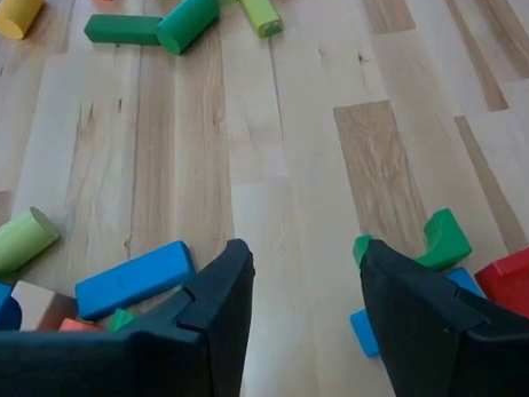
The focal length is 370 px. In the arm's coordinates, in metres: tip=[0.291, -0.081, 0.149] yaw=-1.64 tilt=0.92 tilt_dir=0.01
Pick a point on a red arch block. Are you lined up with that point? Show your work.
Red arch block: pixel (508, 278)
Where the gripper would land if lowered straight down: (312, 346)
Gap right in the picture ≈ 0.113 m
Gap up in the picture ≈ 0.028 m
Picture right, in the arm's axes = (cos(yaw), sin(yaw)) = (cos(-1.64), sin(-1.64)) = (-0.069, -0.998)
Picture up, in the arm's axes = (-sin(yaw), cos(yaw)) = (0.998, -0.069)
Move = gap right * picture right + gap up * picture up = 0.113 * (-0.069, -0.998) + 0.028 * (0.998, -0.069) = (0.020, -0.115) m
Target = tip + move = (0.291, -0.081) + (0.020, -0.115) = (0.311, -0.196) m
Distance to move = sqrt(0.020^2 + (-0.115)^2) = 0.117 m
Lined up (within 0.02 m)? 0.117 >= 0.02, so no
